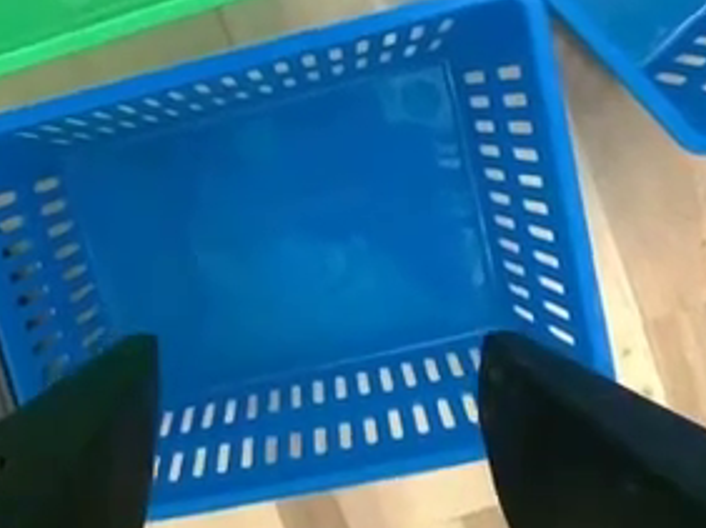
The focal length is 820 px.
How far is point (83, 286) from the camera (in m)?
0.262
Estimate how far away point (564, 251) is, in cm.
20.0
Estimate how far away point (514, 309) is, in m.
0.248
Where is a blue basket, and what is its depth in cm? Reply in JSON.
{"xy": [264, 251], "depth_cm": 26.1}
